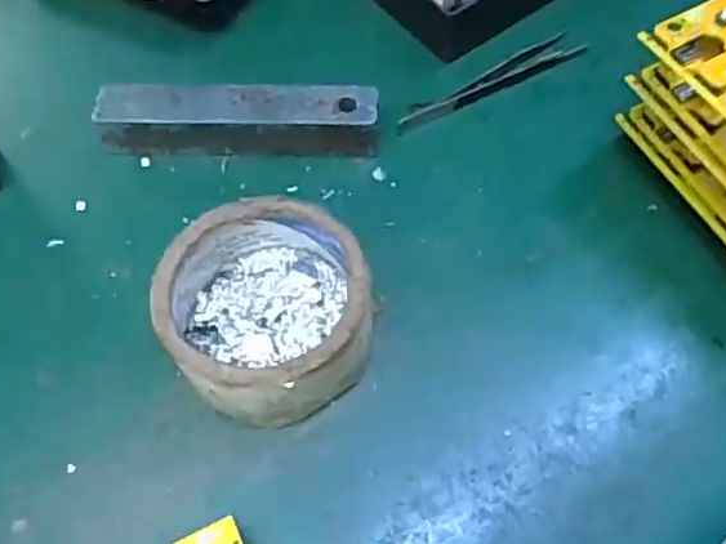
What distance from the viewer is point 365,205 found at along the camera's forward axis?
1.198 feet

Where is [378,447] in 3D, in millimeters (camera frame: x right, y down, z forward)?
(6, 73, 306)

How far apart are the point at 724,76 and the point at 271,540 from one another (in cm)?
26.0

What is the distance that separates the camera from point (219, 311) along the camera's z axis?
1.088 ft

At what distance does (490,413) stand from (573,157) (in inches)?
5.58

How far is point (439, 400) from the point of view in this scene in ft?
1.030

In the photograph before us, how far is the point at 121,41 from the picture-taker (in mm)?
432

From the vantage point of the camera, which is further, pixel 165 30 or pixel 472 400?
pixel 165 30

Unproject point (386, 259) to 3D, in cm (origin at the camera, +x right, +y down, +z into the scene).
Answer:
(1.1, -0.6, 34.9)

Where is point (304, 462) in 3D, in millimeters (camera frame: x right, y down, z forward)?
(-24, 78, 305)

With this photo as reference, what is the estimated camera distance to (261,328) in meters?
0.325

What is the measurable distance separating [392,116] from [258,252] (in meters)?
0.106

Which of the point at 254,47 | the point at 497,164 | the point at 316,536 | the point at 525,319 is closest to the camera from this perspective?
the point at 316,536

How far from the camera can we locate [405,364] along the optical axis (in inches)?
12.74

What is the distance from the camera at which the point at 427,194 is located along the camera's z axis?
36.7 centimetres

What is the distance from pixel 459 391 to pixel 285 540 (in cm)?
9.3

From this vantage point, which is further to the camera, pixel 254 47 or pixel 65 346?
pixel 254 47

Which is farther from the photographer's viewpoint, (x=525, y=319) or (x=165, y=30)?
(x=165, y=30)

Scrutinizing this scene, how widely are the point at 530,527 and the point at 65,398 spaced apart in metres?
0.201

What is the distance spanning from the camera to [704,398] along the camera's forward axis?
309mm

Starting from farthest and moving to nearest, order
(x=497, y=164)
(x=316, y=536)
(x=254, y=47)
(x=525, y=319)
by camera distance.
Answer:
1. (x=254, y=47)
2. (x=497, y=164)
3. (x=525, y=319)
4. (x=316, y=536)

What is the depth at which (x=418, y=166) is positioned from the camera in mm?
375

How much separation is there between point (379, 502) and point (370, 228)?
0.422 ft
